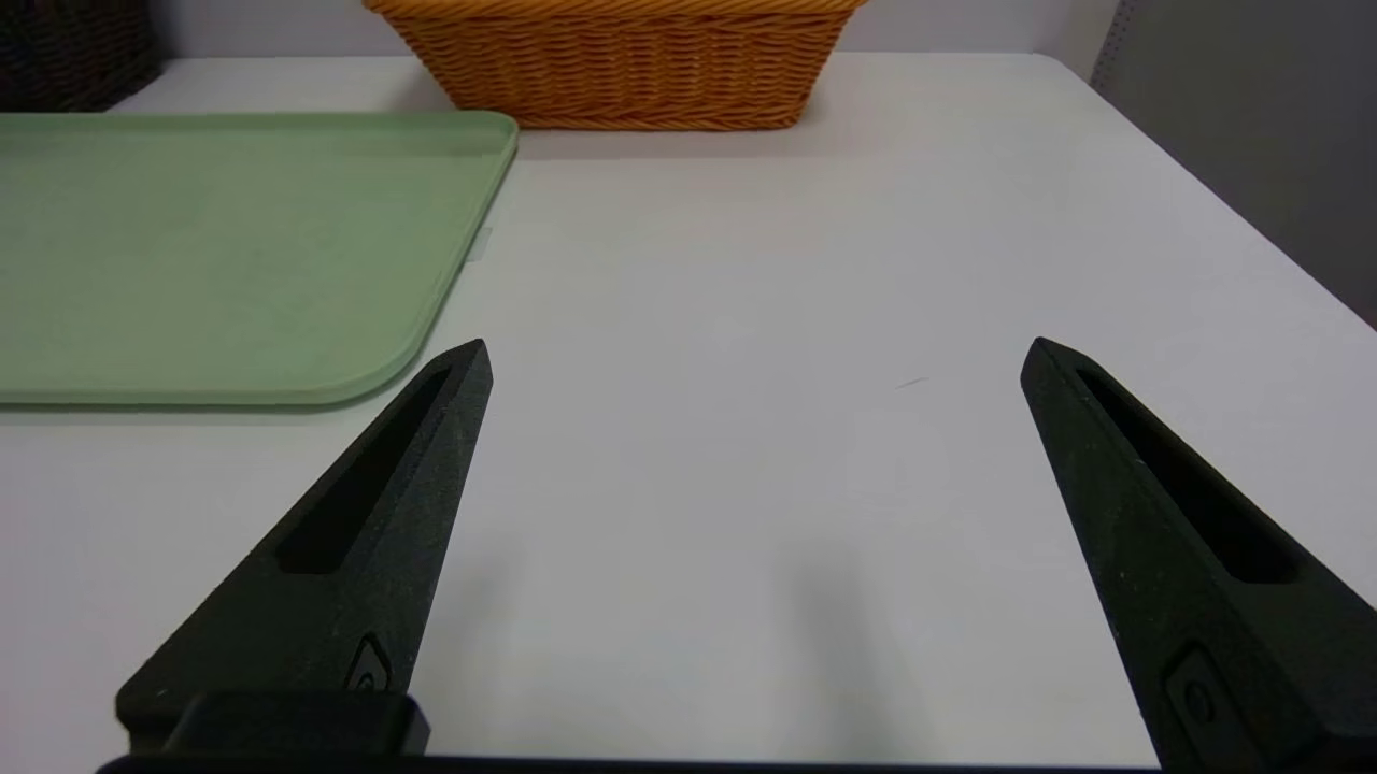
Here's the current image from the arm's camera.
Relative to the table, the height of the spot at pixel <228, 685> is 4.7 inches.
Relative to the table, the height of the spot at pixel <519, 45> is 2.2 inches.
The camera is 7.0 inches above the table.
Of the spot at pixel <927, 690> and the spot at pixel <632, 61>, the spot at pixel <927, 690> is lower.
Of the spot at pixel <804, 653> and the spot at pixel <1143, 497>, the spot at pixel <1143, 497> is higher.
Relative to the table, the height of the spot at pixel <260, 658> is 4.7 inches.
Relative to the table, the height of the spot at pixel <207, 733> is 4.8 inches.
